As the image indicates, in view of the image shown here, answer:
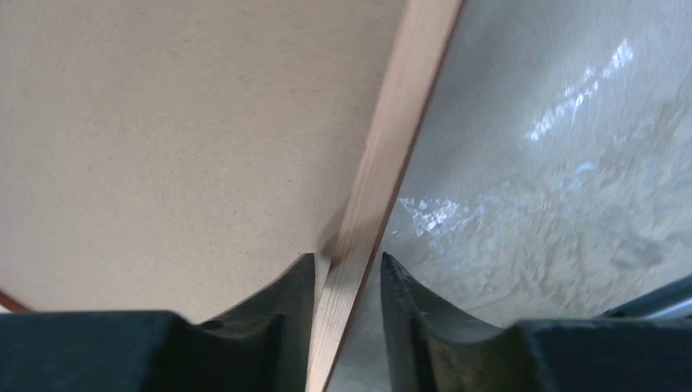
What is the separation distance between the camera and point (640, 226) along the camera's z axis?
0.179 metres

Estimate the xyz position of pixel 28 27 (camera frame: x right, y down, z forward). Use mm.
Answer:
(-144, -77, 155)

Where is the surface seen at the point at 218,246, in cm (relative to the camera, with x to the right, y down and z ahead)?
(-7.6, 2.5, 19.9)

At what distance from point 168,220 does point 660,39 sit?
0.249 m

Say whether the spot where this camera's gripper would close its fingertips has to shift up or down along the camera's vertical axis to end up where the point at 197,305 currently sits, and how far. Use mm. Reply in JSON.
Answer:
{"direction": "down", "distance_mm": 38}

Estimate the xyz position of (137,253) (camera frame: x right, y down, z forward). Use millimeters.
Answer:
(-129, 31, 211)

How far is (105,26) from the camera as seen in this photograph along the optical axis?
16.1 cm

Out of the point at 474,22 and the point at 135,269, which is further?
the point at 135,269

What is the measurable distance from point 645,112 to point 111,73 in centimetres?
25.2

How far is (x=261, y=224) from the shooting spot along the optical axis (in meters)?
0.190

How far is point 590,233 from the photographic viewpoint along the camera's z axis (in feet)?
0.614

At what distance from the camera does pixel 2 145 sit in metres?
0.193

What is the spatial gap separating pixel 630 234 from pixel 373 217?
0.138 meters

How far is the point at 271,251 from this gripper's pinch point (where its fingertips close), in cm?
6.3

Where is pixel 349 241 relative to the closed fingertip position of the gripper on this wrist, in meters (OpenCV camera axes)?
(0.001, -0.008, 0.013)

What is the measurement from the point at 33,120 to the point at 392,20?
0.646 feet

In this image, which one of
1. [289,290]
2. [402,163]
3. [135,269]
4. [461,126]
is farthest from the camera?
[135,269]

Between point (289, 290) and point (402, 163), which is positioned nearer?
point (289, 290)

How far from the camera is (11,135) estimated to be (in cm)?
19.2

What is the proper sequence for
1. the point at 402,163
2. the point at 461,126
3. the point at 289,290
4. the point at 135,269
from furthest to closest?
the point at 135,269 → the point at 461,126 → the point at 402,163 → the point at 289,290

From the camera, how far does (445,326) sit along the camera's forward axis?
0.075 meters

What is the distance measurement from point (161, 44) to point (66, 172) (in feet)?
0.327

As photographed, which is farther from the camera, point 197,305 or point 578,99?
point 197,305

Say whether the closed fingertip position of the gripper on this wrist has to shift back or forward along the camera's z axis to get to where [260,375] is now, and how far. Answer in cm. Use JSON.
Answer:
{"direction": "back", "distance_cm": 9.7}

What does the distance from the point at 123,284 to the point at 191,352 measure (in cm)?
22.5

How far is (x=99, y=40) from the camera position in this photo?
168mm

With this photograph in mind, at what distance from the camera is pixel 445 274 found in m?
0.224
